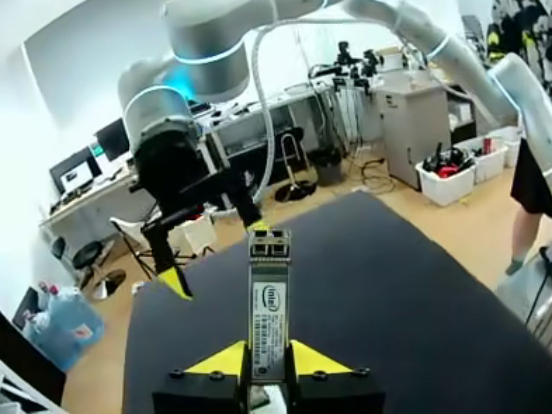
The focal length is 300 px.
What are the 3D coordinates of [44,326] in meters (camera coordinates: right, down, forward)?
(-1.511, 0.741, 1.365)

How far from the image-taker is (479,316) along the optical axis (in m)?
0.36

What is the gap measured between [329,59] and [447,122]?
1.44 meters

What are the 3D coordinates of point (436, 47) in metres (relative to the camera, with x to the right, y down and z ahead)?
(0.338, -0.346, 0.492)

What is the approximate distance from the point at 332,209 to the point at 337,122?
2.24 meters

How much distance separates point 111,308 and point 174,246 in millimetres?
951

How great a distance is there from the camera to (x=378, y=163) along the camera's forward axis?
2.58 m

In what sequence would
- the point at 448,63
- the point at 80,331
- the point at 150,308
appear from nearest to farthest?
the point at 448,63
the point at 150,308
the point at 80,331

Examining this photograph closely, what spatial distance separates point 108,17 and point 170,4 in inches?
114.62

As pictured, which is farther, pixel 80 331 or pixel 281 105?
pixel 281 105

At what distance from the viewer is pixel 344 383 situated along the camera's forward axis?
74mm

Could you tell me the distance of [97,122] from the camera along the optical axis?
2548 millimetres

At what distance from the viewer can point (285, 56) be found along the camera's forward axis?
8.764 ft

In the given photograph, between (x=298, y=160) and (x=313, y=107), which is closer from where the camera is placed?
(x=298, y=160)

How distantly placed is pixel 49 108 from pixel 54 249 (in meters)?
1.59

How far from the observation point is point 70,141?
2521mm

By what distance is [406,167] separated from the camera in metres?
2.05

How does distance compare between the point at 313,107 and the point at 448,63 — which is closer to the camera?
the point at 448,63

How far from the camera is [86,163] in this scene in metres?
2.51

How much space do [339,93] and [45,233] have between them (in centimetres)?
307.1

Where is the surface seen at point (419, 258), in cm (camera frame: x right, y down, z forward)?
(27.8, 9.5, 51.8)

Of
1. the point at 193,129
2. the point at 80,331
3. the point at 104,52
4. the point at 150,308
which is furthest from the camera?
the point at 104,52

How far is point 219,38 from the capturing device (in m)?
0.32
